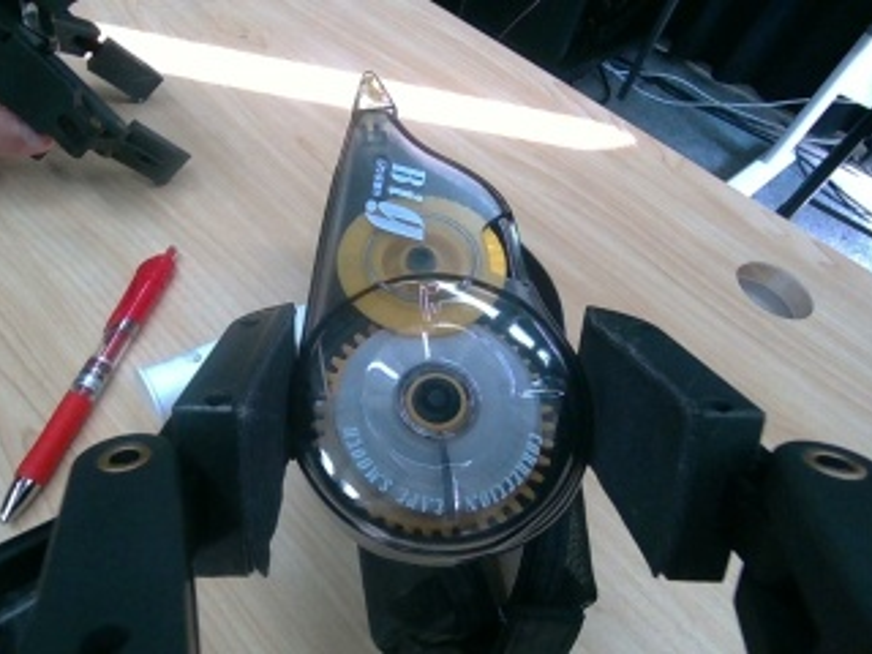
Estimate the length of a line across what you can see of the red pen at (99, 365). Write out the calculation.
Physical size ≈ 14.4 cm
Endpoints: (5, 521), (170, 248)
Apparent size = sqrt((170 - 5)^2 + (521 - 248)^2) = 319 px
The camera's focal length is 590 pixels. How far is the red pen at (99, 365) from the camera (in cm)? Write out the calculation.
Depth = focal length * physical size / apparent size = 590 * 14.4 / 319 = 26.6 cm
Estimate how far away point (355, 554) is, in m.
0.233
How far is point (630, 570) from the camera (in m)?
0.248
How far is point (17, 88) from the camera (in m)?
0.274
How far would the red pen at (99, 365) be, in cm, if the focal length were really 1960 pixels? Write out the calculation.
Depth = focal length * physical size / apparent size = 1960 * 14.4 / 319 = 88.5 cm
